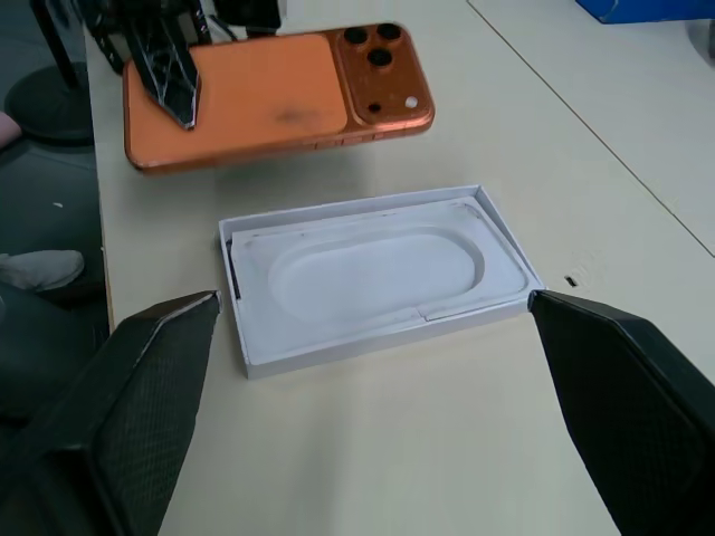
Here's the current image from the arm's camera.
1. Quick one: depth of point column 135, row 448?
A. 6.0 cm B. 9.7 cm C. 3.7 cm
A. 6.0 cm
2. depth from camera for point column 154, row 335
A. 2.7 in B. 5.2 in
A. 2.7 in
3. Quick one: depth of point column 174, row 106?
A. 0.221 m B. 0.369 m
A. 0.221 m
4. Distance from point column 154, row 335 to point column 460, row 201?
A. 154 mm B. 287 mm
B. 287 mm
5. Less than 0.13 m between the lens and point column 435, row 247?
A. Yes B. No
B. No
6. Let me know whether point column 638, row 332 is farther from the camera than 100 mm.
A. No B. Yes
A. No
